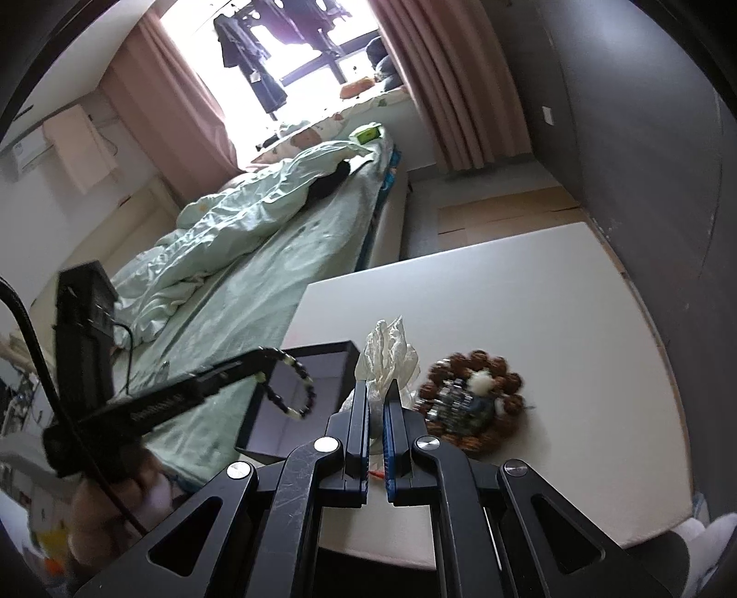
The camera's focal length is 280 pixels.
Prompt: How far does the spot at pixel <330, 381> lie from the point of view of this shot? (in cm)
Response: 24.0 cm.

Prompt: Is the spot at pixel <589, 199> at less than 42 cm from the camera? Return a boolean.
Response: False

Prompt: How far is the spot at pixel <507, 105> from me, looking through this camera? (in cm)
Response: Close to 110.3 cm.

Prompt: How far back from the lens is the spot at pixel <382, 302>? (in cm)
Response: Roughly 35.9 cm from the viewpoint.

